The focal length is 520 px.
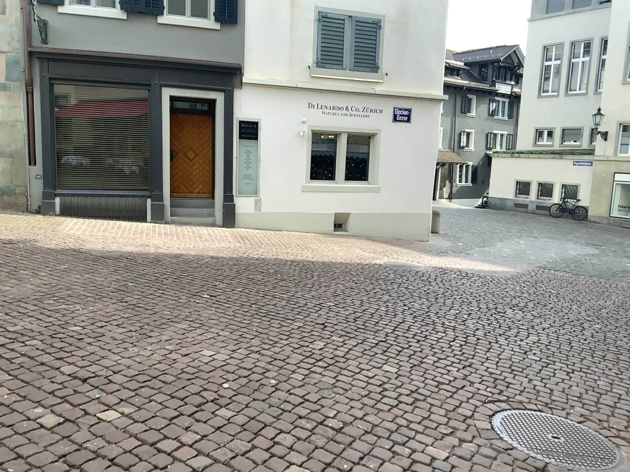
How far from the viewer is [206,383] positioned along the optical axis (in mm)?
3230

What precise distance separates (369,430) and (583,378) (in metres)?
2.27

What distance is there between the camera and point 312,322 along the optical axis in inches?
194

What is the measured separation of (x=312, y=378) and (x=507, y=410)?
1.30 meters

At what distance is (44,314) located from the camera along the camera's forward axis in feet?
13.6

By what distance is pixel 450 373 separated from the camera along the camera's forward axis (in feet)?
13.1

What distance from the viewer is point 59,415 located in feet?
8.62

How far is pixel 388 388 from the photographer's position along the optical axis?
11.6 feet

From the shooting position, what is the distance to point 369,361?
4035 mm

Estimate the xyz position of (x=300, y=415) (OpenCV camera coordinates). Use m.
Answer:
(-0.05, 1.02, 2.98)

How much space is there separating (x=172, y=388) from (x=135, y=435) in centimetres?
55

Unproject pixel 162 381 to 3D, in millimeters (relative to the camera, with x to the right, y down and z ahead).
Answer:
(-894, 879, 3180)

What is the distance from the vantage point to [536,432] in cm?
320

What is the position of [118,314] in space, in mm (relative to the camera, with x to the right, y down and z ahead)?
(-1602, 656, 4383)

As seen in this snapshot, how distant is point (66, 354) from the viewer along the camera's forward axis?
3.40m
